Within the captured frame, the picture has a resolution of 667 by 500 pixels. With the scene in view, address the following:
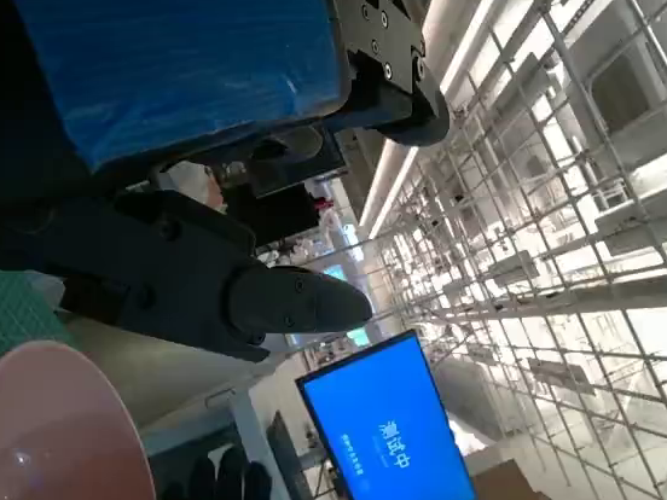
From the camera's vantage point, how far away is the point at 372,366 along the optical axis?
3.896 feet

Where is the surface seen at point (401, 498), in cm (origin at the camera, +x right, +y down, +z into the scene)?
(17.2, 62.5, 119.5)

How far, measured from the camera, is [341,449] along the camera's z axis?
3.814 feet

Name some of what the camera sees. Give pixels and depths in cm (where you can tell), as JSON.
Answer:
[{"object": "blue display screen", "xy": [389, 454], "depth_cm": 118.9}, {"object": "white metal lattice", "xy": [595, 224]}]

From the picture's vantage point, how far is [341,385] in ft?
3.835

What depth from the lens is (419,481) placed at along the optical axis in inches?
47.52

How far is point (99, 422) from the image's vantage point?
0.373m

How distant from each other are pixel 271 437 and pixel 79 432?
0.917m

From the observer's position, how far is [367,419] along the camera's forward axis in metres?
1.180

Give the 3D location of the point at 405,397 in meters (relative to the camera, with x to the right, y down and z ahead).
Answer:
(0.183, 0.375, 1.202)

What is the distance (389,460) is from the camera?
1189 millimetres

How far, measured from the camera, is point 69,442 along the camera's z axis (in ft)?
1.204

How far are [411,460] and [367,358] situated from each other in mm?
289
